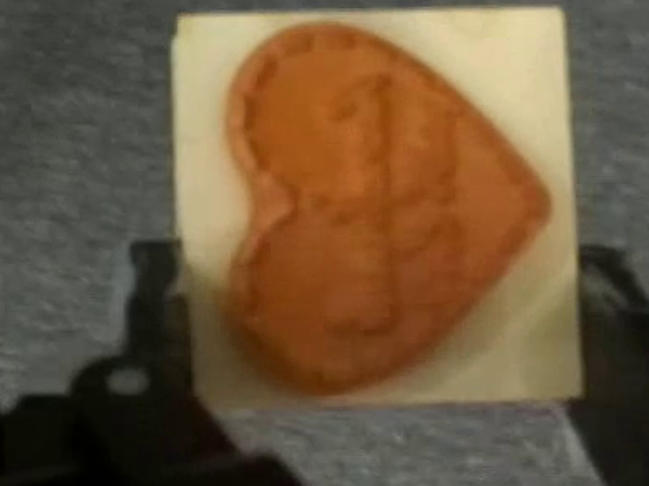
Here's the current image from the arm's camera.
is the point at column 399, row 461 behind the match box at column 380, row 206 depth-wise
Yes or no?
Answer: yes
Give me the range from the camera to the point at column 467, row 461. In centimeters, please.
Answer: 28.2 centimeters, roughly.
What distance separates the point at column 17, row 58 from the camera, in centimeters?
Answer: The depth is 25.3 centimeters.
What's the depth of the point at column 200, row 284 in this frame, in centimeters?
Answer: Somewhere near 15.1 centimeters.
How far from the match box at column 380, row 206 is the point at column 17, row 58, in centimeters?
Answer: The distance is about 13.0 centimeters.
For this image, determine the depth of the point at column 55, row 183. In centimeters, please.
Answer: It's 26.1 centimeters away.
